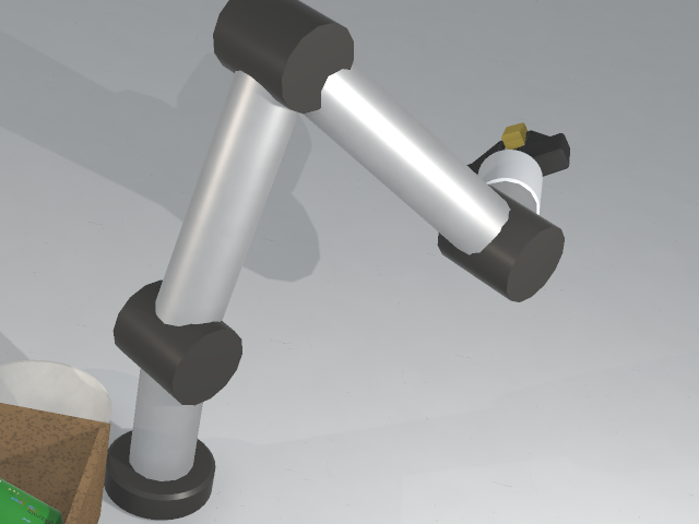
Query: Point (56, 71) vs point (230, 411), which is nearer the lens?
Result: Point (230, 411).
Query: Say the depth of the cube at (514, 135).
Result: 5.1 feet.
Query: From the camera, how far is point (329, 127)?
Result: 4.1 feet.
Query: checking depth order, point (251, 328) or point (500, 155) nearer the camera?
Result: Point (500, 155).
Query: depth from camera for point (611, 522)
Result: 4.9 feet.
Query: Say the depth of point (229, 138).
Result: 4.0 feet.
Query: Q: distance between the cube at (514, 135) and point (229, 138)?
Result: 1.5 feet.
